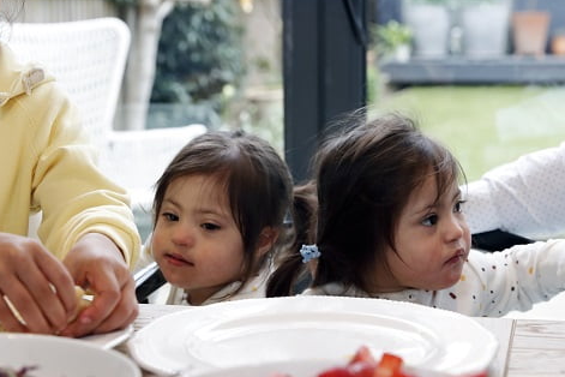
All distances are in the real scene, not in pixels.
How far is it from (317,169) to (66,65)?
1360 millimetres

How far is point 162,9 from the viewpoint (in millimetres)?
3424

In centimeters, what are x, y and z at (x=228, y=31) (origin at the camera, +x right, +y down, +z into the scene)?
(-16, -47, 333)

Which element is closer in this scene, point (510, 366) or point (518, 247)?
point (510, 366)

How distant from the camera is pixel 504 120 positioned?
319cm

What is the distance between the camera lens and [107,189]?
1.78m

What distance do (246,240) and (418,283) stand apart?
32cm

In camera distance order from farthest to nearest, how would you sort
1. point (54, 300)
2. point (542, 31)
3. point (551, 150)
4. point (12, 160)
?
point (542, 31), point (551, 150), point (12, 160), point (54, 300)

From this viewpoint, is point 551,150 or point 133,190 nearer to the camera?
point 551,150

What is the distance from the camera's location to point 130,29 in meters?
3.48

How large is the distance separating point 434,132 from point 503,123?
194 millimetres

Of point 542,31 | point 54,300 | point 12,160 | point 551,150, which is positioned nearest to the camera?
point 54,300

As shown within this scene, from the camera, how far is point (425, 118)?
10.5 ft

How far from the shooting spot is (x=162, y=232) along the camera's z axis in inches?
79.9

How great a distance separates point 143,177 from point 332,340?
6.95ft

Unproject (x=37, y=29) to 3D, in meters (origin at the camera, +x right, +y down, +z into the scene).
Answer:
(-0.71, -0.46, 3.23)

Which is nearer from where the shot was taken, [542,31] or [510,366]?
[510,366]

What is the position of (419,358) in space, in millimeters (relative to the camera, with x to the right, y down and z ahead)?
(144, 179, 1188)

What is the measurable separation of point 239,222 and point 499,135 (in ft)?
4.51

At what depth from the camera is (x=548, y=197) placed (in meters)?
2.16

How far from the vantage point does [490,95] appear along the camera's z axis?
3.17 m

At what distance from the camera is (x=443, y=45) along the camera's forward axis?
3.13 m

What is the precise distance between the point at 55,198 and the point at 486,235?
829 millimetres
